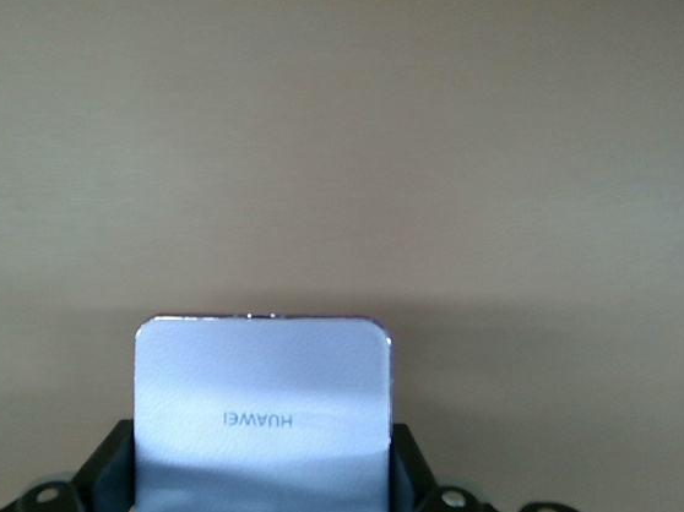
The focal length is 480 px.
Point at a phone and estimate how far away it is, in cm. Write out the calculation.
Location: (262, 413)
Endpoints: (135, 437), (390, 437)
Span in pixels = 390 - 135 = 255 px
Physical span ≈ 7.3 cm
Depth = focal length · physical span / span in pixels = 480 · 7.3 / 255 = 13.7 cm
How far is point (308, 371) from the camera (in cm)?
13.4
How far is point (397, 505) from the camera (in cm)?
12.9
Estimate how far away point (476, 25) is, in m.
0.211
